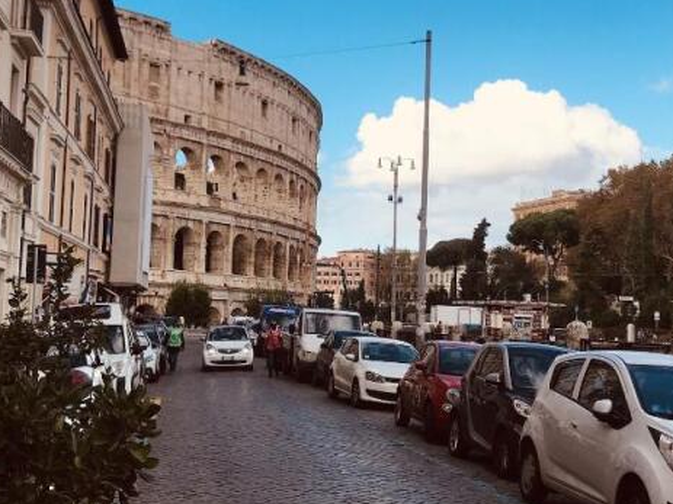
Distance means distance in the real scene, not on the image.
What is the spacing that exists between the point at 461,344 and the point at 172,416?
5260 millimetres

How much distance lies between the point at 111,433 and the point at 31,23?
85.7 ft

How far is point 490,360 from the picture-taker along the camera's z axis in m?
12.2

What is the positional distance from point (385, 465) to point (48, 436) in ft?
26.7

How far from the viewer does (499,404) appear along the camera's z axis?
11127mm

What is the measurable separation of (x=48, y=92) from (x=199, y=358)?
1486 cm

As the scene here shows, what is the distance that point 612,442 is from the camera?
7.50 meters

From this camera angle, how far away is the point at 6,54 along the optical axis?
78.9 ft

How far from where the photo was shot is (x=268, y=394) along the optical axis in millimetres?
22027

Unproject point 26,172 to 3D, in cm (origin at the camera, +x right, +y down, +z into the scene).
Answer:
(-806, -208, 2528)

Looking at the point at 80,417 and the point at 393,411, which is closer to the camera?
the point at 80,417

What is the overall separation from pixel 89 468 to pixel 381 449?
376 inches

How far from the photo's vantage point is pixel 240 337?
32.3 meters

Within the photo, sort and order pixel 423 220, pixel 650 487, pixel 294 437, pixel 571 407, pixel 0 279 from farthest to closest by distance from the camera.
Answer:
pixel 423 220 → pixel 0 279 → pixel 294 437 → pixel 571 407 → pixel 650 487

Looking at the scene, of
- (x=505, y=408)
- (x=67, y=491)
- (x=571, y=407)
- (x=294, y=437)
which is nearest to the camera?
(x=67, y=491)

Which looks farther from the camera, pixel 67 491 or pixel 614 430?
pixel 614 430

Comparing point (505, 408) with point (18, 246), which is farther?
point (18, 246)

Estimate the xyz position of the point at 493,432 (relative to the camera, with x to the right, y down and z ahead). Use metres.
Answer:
(1.84, 2.12, 11.27)

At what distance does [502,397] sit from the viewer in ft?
36.4

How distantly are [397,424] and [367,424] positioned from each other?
0.53 m

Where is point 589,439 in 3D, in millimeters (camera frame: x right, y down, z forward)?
(2091, 1550, 7919)

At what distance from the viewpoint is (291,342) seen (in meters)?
28.6

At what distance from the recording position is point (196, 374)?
30.3 meters
